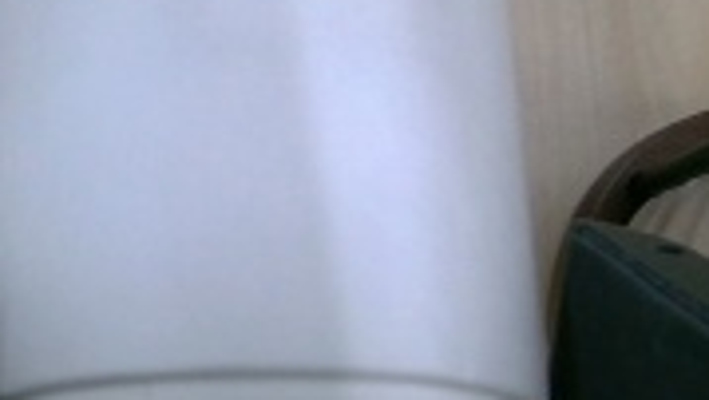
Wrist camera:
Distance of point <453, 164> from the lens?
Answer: 7.4 centimetres or so.
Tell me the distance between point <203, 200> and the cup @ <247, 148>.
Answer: Around 0.5 centimetres.
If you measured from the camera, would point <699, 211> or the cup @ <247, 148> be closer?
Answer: It's the cup @ <247, 148>.
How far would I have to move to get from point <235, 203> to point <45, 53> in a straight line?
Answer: I'd say 2.2 centimetres.
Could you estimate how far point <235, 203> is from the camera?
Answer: Its depth is about 6.7 centimetres.
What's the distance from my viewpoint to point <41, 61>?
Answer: It's roughly 7.0 centimetres from the lens.
